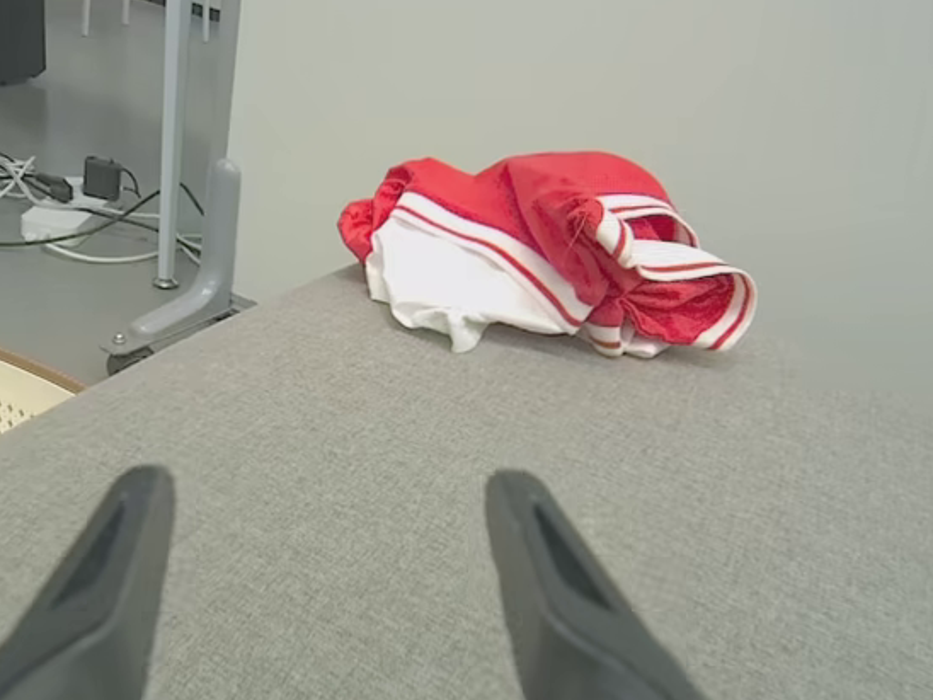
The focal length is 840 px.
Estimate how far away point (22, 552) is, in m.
0.269
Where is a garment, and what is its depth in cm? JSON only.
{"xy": [543, 246], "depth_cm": 41.1}
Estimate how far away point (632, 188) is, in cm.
45.9
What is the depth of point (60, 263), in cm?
139.1
